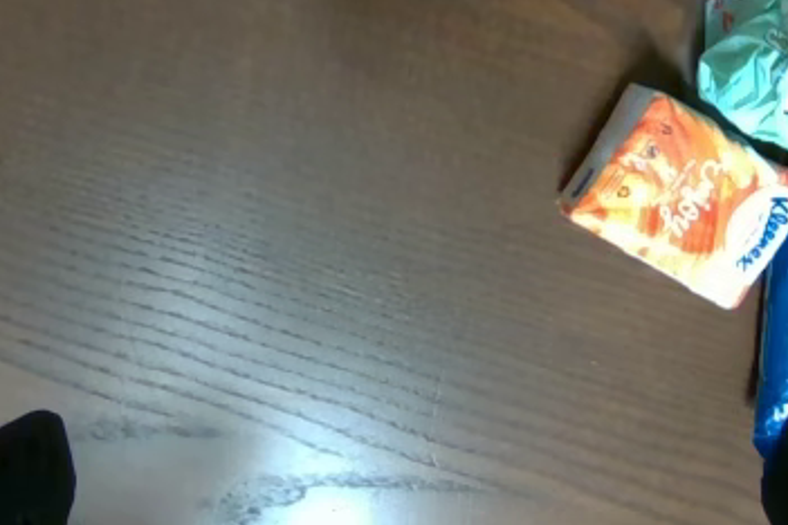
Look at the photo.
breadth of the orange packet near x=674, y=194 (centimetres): 5.1
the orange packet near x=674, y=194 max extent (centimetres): 7.3
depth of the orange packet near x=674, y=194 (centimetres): 24.7
